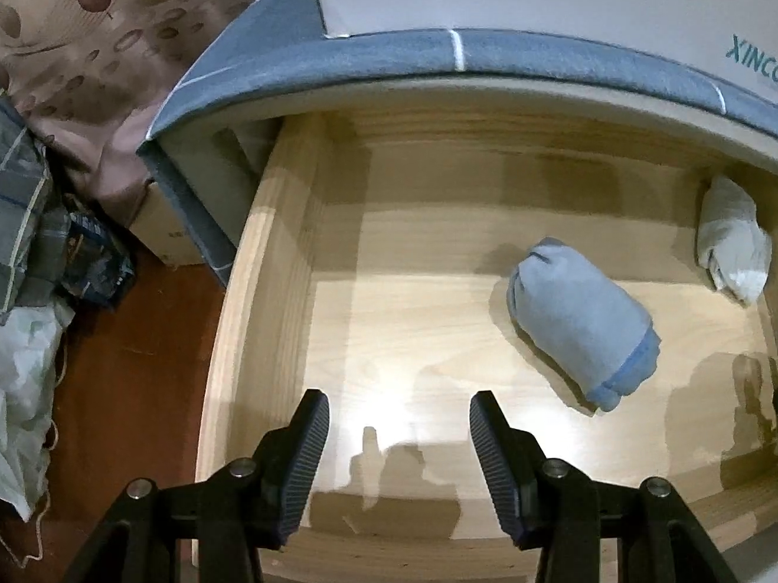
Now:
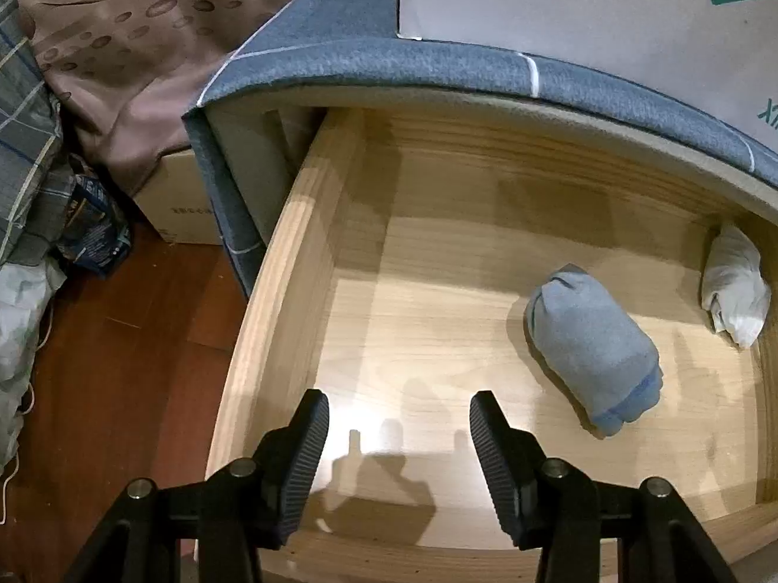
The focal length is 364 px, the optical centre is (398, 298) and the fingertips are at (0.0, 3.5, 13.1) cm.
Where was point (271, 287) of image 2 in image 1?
[238, 299]
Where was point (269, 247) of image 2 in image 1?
[235, 261]
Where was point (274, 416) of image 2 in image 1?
[258, 421]
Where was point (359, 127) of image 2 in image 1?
[320, 130]
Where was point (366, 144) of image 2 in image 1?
[332, 146]
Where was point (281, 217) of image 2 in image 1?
[244, 231]
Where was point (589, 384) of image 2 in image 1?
[577, 359]
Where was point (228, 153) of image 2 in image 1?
[188, 178]
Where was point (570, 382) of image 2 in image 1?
[559, 358]
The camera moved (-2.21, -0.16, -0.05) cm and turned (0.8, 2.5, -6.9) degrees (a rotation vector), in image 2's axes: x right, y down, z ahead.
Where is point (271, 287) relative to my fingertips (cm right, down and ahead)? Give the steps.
Same point in image 1: (238, 299)
Lens distortion: too large to triangulate
Depth ≈ 14.3 cm
Right of the camera ≈ -5.2 cm
Down from the camera ≈ -0.5 cm
Offset = (right, down, depth) - fingertips = (-5.2, -0.5, 14.3) - (0.0, 3.5, 13.1) = (-5.2, -4.0, 1.2) cm
Between the fingers? no
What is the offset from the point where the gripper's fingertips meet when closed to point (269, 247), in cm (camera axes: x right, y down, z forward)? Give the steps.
Same point in image 1: (235, 261)
Lens distortion: too large to triangulate
Depth ≈ 15.2 cm
Right of the camera ≈ -5.7 cm
Down from the camera ≈ -2.3 cm
Offset = (right, down, depth) - fingertips = (-5.7, -2.3, 15.2) - (0.0, 3.5, 13.1) = (-5.7, -5.8, 2.1) cm
Between the fingers? no
